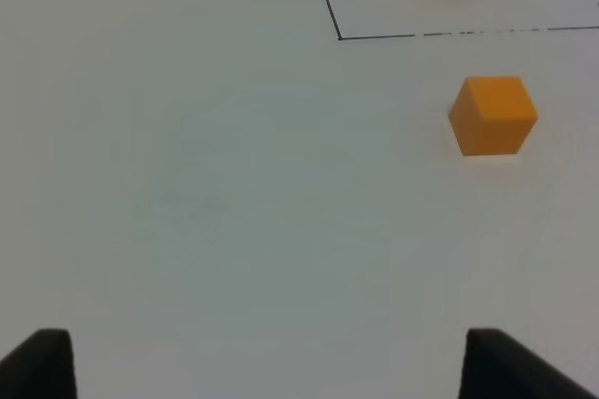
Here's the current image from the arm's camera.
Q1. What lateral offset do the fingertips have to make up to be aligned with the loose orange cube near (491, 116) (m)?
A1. For the loose orange cube near (491, 116): 0.159 m right.

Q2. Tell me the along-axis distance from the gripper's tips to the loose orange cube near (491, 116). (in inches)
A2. Still 13.2 in.

